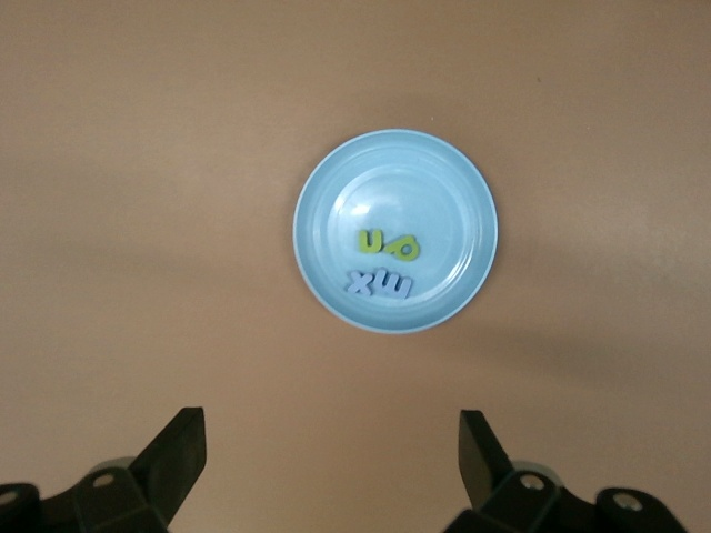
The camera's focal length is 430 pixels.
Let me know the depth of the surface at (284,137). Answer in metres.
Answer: 0.445 metres
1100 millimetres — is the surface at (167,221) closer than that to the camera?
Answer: yes
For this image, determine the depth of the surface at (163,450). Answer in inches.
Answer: 4.7 inches
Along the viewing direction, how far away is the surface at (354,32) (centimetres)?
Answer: 42.5 centimetres
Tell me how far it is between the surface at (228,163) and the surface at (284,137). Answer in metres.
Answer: 0.067 metres
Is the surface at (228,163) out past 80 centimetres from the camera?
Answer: no
